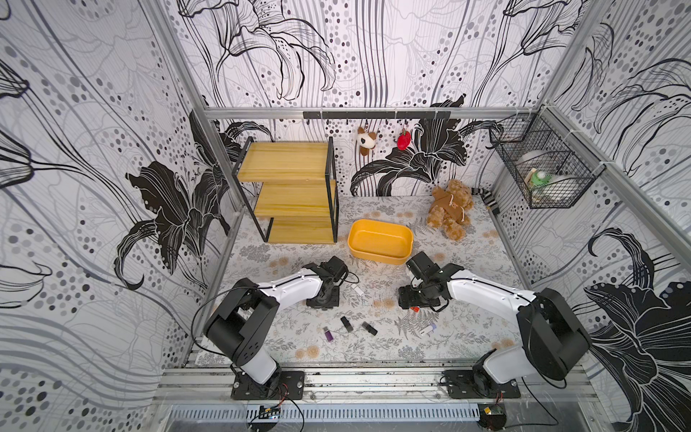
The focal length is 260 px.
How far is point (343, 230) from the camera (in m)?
1.115
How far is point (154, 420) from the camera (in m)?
0.708
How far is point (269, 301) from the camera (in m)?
0.473
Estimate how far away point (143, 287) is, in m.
0.707
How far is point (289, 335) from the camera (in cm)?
85.0
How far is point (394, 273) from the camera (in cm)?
99.1
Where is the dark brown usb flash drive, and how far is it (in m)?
(373, 331), 0.850 m
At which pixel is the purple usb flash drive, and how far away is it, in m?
(329, 335), 0.845 m
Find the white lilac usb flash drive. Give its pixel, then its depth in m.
(432, 327), 0.852 m
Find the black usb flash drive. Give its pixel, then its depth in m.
(348, 326), 0.859 m
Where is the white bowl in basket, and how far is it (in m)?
(542, 159), 0.801 m
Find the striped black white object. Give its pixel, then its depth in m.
(487, 196), 1.233 m
